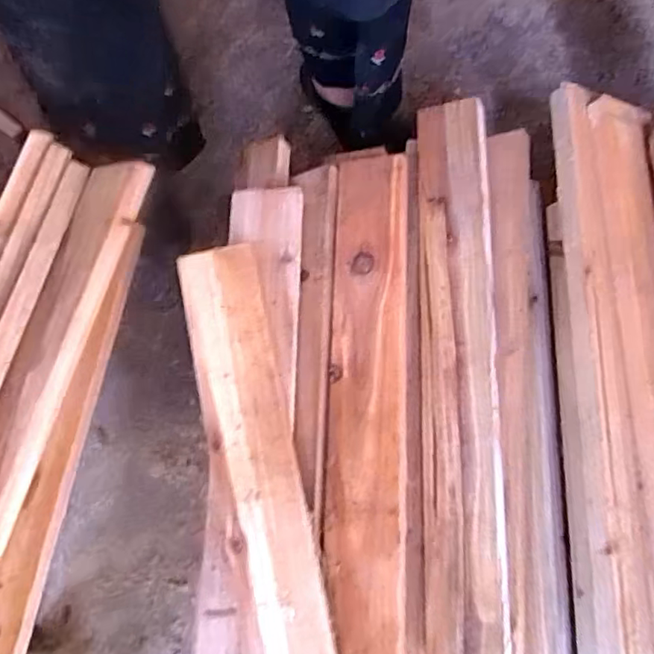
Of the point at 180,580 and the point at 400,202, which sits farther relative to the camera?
the point at 180,580

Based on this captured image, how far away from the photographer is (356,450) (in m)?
0.45

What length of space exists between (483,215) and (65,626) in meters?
0.65

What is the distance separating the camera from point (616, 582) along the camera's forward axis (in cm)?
37.3

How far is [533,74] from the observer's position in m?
0.78

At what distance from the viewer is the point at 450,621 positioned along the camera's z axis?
420 millimetres

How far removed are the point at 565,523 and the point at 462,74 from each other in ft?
2.09

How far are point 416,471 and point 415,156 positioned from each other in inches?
11.51

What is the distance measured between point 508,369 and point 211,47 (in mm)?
710

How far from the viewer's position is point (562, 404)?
0.45 m

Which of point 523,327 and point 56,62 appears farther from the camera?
point 56,62

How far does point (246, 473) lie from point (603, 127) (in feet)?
1.36

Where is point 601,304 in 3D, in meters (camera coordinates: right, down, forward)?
(0.220, -0.019, 0.418)

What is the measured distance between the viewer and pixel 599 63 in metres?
0.77

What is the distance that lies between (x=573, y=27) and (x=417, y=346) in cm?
63.7

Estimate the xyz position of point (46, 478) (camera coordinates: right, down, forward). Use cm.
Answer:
(-23.4, 12.6, 48.8)

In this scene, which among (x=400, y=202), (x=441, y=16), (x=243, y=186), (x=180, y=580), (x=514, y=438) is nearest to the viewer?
(x=514, y=438)

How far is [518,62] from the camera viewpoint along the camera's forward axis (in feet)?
2.58

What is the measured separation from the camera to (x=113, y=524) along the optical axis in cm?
68.5

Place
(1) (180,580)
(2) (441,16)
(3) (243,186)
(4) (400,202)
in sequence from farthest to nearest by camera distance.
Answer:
(2) (441,16)
(1) (180,580)
(3) (243,186)
(4) (400,202)

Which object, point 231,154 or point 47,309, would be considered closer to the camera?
point 47,309

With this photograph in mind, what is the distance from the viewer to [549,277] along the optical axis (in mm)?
482

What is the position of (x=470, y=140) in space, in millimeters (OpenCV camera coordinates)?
(135, -174, 489)
